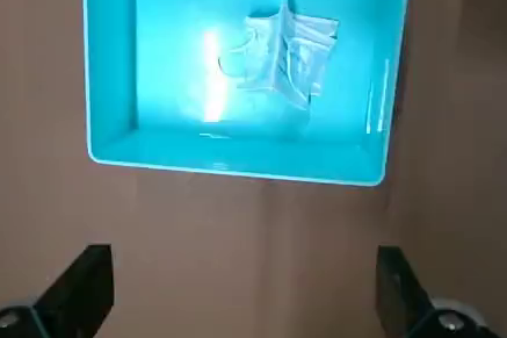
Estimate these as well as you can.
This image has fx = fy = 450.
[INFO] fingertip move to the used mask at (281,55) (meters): right: 0.01; up: 0.06; forward: 0.39
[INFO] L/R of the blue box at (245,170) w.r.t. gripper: left
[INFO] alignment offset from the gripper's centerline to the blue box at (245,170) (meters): left: 0.03; down: 0.06
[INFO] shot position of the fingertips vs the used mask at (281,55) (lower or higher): lower
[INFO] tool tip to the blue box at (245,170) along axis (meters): 0.33
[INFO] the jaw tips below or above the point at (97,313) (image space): above
